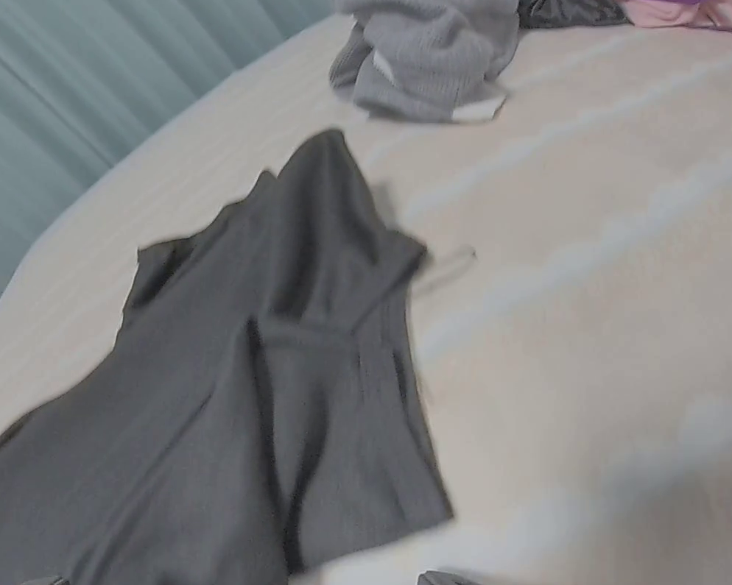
### Please report the distance between the lens and the surface at column 403, row 162.
240 millimetres

### Where along the depth axis is the surface at column 352, row 133, counting from the camera?
299 millimetres

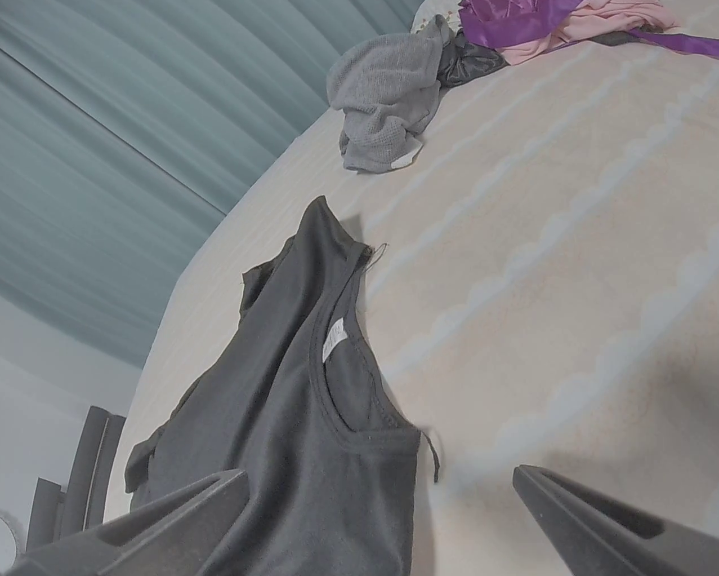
### Please report the distance between the lens and the surface at column 552, row 364.
112 millimetres

### Where along the depth axis is the surface at column 273, row 453, counting from the camera?
188 millimetres

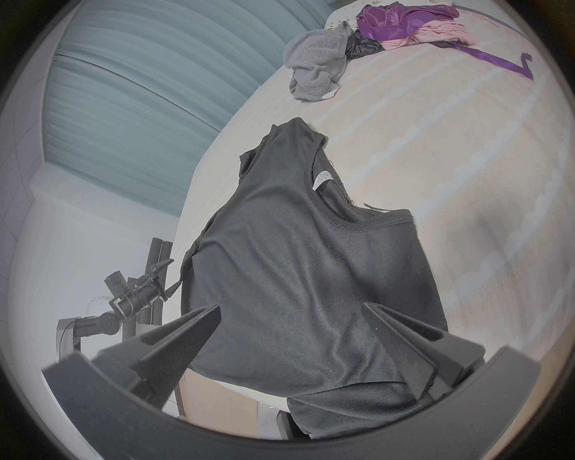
### Please report the distance between the lens and the surface at column 165, row 174.
1534 millimetres

### Where along the depth axis is the surface at column 275, row 213, counting from the camera?
236 millimetres

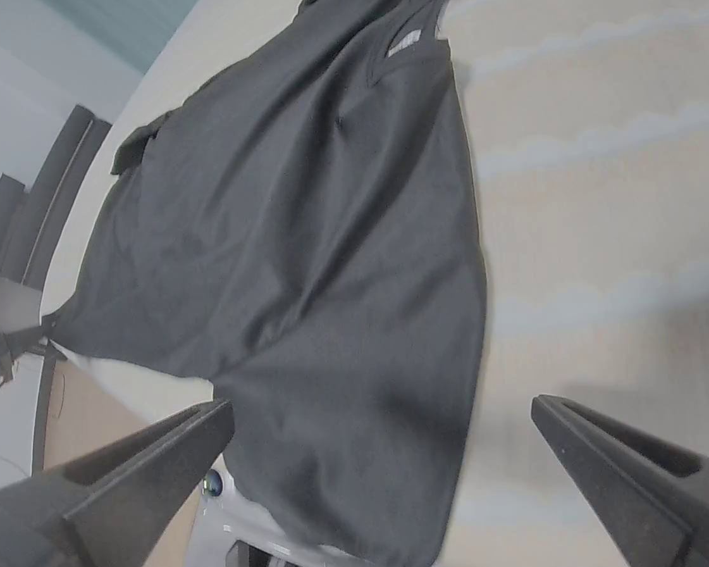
### Please report the distance between the lens and the surface at column 522, row 18.
158 millimetres

### Where along the depth axis is the surface at column 503, row 63, counting from the camera?
158 millimetres

